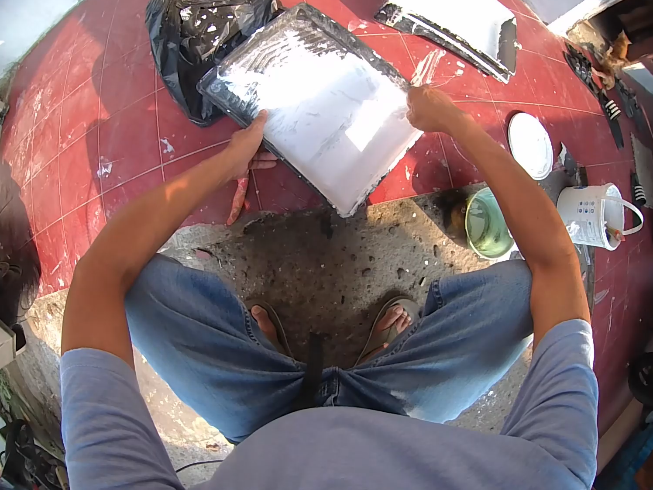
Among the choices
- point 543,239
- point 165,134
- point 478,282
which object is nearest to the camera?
point 543,239

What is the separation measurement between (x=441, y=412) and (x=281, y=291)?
400 millimetres

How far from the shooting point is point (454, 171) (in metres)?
0.52

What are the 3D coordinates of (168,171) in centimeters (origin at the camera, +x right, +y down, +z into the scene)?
(-34.0, -15.9, 48.9)

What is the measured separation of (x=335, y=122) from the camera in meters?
0.45

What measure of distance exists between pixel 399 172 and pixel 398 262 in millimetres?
194

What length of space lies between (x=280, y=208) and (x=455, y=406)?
448 mm

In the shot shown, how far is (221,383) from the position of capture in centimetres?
27.1

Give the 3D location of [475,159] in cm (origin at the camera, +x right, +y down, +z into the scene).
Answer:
(18.1, -10.4, 27.8)

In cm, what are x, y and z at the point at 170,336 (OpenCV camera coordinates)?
(-16.2, 9.6, 23.5)

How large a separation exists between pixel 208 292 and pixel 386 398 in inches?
10.16

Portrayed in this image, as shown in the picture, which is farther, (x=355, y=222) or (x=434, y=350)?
(x=355, y=222)

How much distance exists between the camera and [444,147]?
1.684ft

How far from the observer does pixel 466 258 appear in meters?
0.58

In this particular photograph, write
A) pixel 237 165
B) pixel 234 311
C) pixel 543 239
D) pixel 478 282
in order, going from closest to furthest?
pixel 543 239 < pixel 478 282 < pixel 234 311 < pixel 237 165

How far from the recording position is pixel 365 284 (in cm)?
57.5

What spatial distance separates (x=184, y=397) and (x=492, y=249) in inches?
23.92

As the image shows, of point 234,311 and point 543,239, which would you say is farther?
point 234,311

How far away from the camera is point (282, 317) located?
0.57m

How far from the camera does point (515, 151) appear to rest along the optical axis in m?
0.52

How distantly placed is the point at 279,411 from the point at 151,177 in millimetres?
526

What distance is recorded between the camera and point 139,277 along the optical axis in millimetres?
220

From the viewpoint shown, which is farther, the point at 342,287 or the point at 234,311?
the point at 342,287
